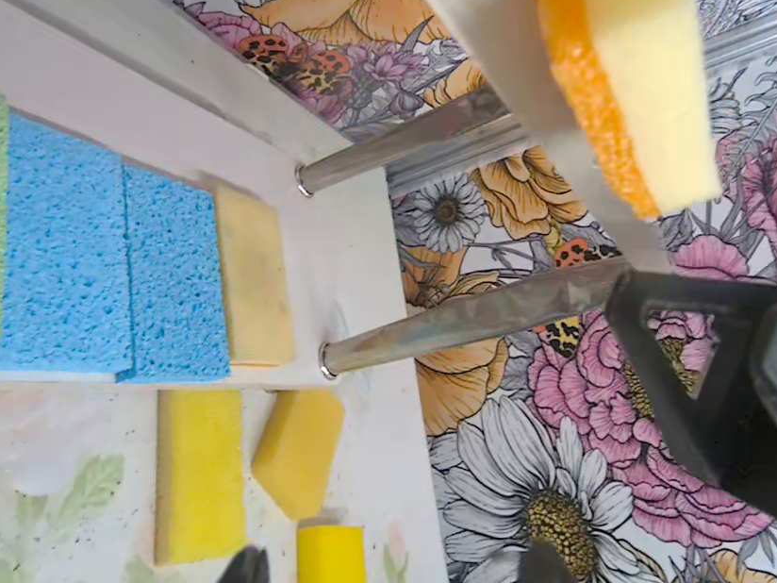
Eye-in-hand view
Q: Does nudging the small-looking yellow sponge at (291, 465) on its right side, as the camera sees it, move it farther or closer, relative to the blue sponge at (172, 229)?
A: closer
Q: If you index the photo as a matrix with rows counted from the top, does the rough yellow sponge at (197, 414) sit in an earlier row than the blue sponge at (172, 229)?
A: no
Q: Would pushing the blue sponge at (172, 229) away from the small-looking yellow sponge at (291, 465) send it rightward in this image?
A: no
